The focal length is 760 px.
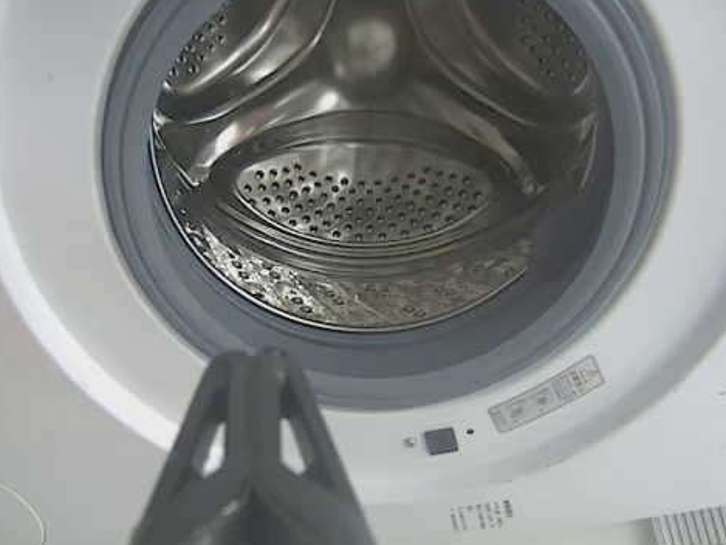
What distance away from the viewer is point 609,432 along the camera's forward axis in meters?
0.55

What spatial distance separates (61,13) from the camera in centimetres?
42.8

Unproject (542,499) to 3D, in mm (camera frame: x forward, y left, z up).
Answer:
(574, -133, -171)

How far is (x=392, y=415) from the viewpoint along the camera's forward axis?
0.57 metres

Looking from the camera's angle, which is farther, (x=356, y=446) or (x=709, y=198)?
(x=356, y=446)

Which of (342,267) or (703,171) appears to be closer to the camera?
(703,171)

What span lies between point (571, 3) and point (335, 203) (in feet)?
0.62

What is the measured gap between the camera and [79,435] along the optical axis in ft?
1.84

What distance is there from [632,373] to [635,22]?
233 millimetres

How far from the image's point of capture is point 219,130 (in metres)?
0.49

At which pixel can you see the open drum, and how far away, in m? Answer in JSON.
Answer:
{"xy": [369, 191], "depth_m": 0.518}

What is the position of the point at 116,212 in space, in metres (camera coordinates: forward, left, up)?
(0.487, 0.162, 0.039)

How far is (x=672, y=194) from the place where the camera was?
0.48m

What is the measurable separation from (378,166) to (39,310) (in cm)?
25.5

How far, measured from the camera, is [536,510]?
1.903 ft

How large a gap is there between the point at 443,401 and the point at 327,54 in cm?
25.7

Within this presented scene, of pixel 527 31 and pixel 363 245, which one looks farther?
pixel 363 245

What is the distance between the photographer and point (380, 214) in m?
0.52
